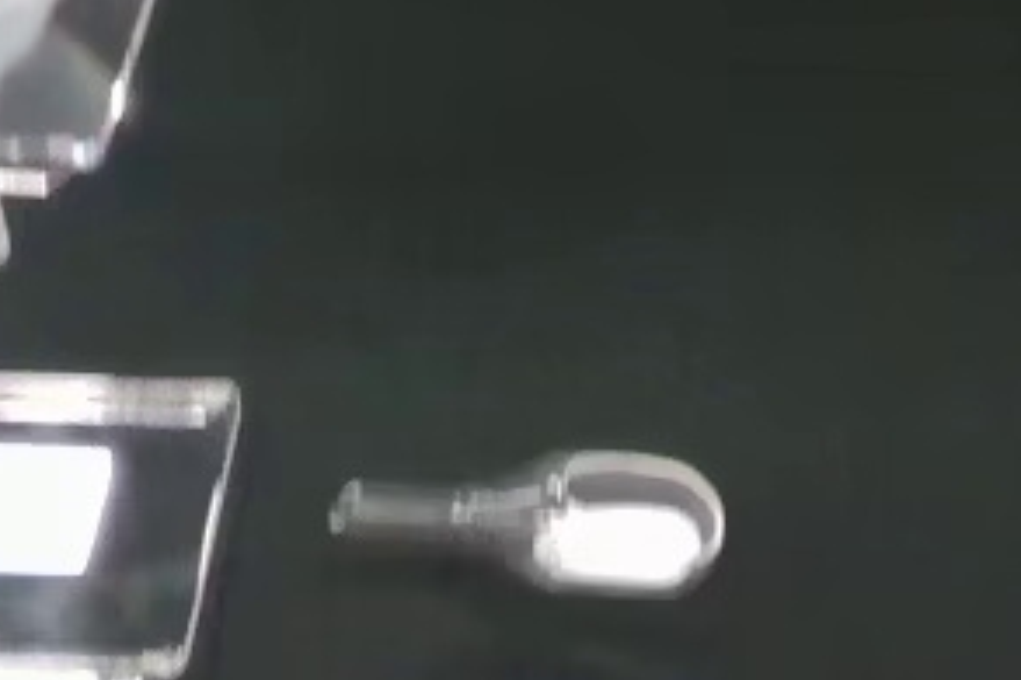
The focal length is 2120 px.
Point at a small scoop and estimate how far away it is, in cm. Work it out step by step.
Location: (538, 524)
Endpoints: (333, 507), (723, 528)
Apparent size = √((723 - 333)² + (528 - 507)²) = 391 px
True size ≈ 10.7 cm
Distance = focal length · true size / apparent size = 2120 · 10.7 / 391 = 58.0 cm
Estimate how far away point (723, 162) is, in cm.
69.9
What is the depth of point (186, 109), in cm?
70.0
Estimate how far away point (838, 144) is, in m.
0.71
